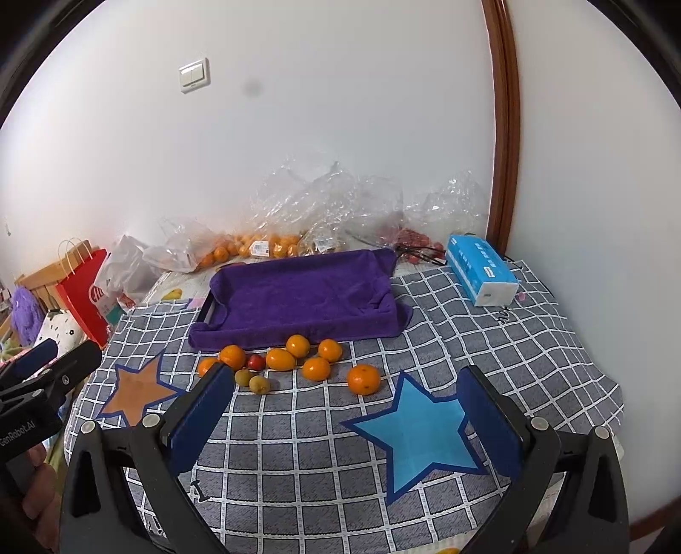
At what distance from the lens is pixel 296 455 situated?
24.8 centimetres

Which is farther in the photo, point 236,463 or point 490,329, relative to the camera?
point 490,329

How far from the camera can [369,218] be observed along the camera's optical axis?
0.532m

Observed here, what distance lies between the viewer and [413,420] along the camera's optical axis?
27.3cm

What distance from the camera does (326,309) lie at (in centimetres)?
44.7

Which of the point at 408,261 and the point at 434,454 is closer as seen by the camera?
the point at 434,454

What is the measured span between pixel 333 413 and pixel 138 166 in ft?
2.704

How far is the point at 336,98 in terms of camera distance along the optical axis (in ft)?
1.628

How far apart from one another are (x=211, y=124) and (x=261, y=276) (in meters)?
0.425

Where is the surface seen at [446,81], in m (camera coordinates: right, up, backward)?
(0.251, 0.518, -0.460)

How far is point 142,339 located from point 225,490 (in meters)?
0.367

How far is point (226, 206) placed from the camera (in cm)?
63.9

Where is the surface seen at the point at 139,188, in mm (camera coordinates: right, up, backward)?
(-628, 311, -568)

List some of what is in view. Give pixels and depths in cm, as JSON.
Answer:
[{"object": "blue tissue box", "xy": [481, 268], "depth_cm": 40.6}, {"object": "blue star", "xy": [421, 430], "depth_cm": 26.1}]

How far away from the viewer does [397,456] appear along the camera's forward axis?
24.0 centimetres

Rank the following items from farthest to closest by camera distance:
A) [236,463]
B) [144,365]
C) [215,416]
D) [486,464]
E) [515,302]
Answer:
[515,302] → [144,365] → [236,463] → [486,464] → [215,416]

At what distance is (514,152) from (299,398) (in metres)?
0.728

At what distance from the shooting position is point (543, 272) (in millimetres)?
506
